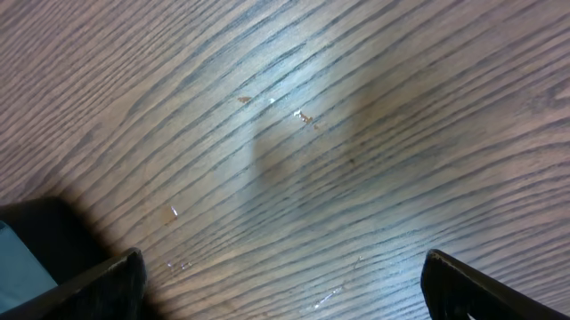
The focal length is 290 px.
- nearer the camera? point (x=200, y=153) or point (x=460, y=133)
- It looks like point (x=460, y=133) is nearer.
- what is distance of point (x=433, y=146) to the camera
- The camera is 6.3 inches from point (x=433, y=146).
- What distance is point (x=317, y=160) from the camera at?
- That's 6.7 inches.
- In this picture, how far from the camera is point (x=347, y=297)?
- It's 7.5 inches away.
